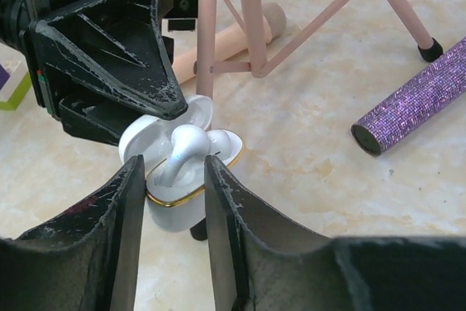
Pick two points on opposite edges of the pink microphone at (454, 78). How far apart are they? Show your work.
Physical size ≈ 3.8 cm
Edges: (439, 58), (464, 92)
Size in the image = √((464 - 439)² + (92 - 58)²) = 42 px
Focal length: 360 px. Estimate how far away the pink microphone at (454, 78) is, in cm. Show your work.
Distance from the camera = focal length × physical size / size in the image = 360 × 3.8 / 42 = 32.6 cm
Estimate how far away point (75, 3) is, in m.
0.190
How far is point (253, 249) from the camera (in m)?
0.063
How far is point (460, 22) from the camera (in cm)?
41.6
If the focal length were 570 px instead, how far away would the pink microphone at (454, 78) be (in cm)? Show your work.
Distance from the camera = focal length × physical size / size in the image = 570 × 3.8 / 42 = 51.6 cm
